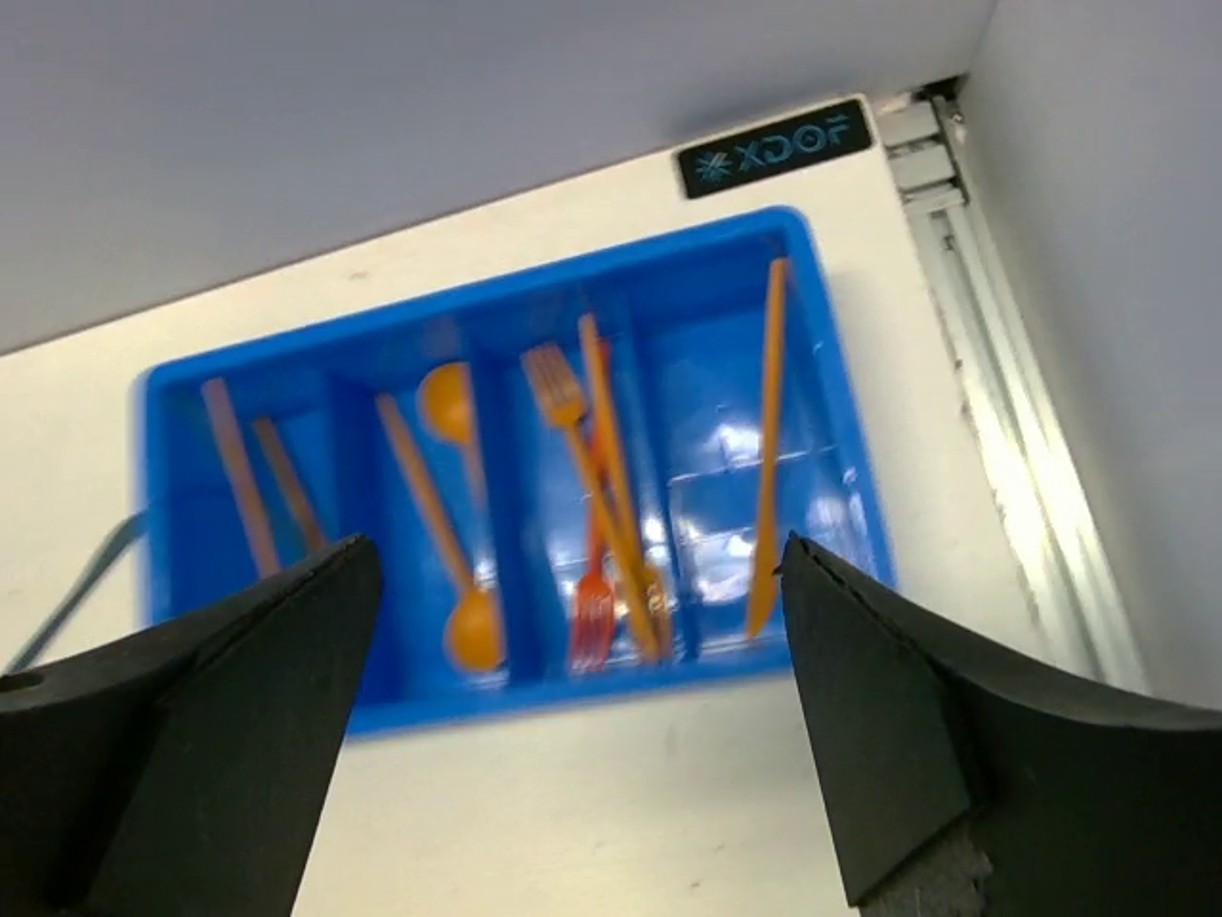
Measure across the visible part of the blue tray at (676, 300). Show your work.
Actual size ≈ 34.7 cm
Edge pixels: (148, 595), (855, 418)
Size in the image = √((855 - 148)² + (595 - 418)²) = 729 px
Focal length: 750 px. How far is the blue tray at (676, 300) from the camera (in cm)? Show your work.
Distance = focal length × actual size / size in the image = 750 × 34.7 / 729 = 35.7 cm
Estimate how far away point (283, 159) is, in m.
0.397
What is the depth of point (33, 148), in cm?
35.8
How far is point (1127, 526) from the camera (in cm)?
36.5
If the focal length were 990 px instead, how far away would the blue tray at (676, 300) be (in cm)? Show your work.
Distance = focal length × actual size / size in the image = 990 × 34.7 / 729 = 47.1 cm
